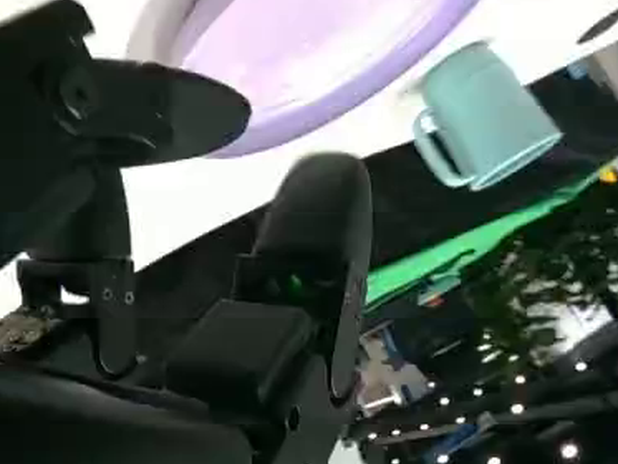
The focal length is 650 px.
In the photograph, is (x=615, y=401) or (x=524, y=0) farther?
(x=615, y=401)

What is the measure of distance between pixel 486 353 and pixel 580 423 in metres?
0.88

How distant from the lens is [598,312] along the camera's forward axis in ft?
13.51

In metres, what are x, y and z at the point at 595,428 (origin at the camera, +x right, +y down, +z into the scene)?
(1.955, 1.351, 4.495)

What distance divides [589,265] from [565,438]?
1377 millimetres

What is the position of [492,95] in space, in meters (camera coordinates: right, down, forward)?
(0.137, -0.102, 0.505)

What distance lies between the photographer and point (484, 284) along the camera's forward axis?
13.628ft

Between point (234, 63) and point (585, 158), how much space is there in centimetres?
94.2

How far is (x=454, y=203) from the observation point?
1.03 metres

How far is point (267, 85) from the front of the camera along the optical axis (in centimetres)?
37.0

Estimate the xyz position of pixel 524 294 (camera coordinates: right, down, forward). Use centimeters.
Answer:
(133.0, 39.2, 411.6)

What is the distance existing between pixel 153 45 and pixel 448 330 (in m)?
4.14

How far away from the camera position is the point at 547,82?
115.4 cm

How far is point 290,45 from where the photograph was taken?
1.154ft

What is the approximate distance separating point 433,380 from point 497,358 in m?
0.45

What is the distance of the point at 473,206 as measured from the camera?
3.412ft

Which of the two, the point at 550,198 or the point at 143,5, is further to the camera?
the point at 550,198

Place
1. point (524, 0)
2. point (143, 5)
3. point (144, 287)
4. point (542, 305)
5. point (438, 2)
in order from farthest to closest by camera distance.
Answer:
1. point (542, 305)
2. point (144, 287)
3. point (524, 0)
4. point (438, 2)
5. point (143, 5)

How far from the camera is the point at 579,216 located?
3956 mm

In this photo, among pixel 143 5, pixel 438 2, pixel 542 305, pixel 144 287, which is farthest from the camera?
pixel 542 305

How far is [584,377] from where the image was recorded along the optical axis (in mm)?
4554

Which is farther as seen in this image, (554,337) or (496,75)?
(554,337)

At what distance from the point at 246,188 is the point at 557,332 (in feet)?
13.20
